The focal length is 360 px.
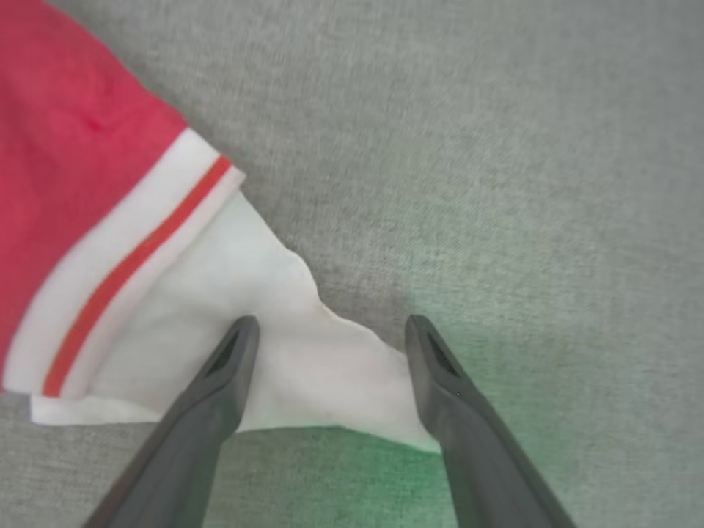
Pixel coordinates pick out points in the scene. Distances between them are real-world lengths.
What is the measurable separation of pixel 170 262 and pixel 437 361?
7.3cm

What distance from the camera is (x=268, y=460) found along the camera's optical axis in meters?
0.101

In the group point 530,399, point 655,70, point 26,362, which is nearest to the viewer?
point 26,362

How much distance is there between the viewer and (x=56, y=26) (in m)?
0.094

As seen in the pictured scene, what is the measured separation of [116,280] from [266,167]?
5.5cm

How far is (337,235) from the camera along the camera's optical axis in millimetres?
116

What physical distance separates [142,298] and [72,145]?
0.046 m

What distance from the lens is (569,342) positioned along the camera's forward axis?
12.9 centimetres

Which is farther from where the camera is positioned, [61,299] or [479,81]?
[479,81]

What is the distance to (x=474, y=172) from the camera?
0.434 feet

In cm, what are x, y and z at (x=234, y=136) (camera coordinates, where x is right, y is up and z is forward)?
(-3.8, 4.1, 11.3)

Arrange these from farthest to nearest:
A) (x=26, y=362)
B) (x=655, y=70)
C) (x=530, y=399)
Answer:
(x=655, y=70), (x=530, y=399), (x=26, y=362)

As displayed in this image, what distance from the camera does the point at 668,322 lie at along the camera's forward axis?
0.464 ft

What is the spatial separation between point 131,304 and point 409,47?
0.130 m

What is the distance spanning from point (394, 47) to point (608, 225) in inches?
4.10

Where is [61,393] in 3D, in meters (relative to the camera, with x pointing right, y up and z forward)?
(-0.074, -0.033, 0.084)

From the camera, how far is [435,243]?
123mm

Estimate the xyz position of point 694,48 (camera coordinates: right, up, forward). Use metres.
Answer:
(0.171, 0.107, 0.184)

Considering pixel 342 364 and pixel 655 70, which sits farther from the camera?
pixel 655 70

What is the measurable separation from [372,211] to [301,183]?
0.082ft

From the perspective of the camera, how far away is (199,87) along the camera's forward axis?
0.114 meters

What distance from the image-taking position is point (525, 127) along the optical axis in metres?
0.142
